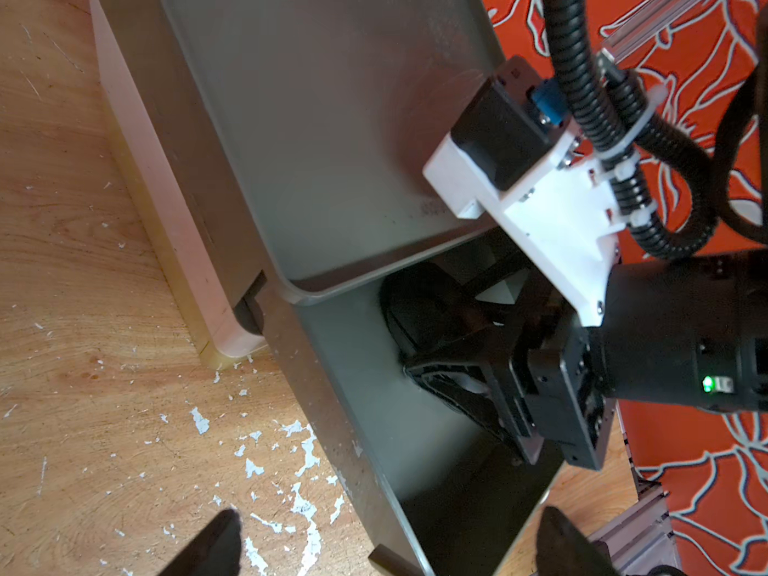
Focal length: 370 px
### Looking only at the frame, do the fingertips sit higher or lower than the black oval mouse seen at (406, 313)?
In the frame, the fingertips appear lower than the black oval mouse seen at (406, 313).

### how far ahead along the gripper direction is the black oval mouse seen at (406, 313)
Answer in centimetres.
13.8 cm more.

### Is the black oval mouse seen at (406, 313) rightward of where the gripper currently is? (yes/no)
Yes.

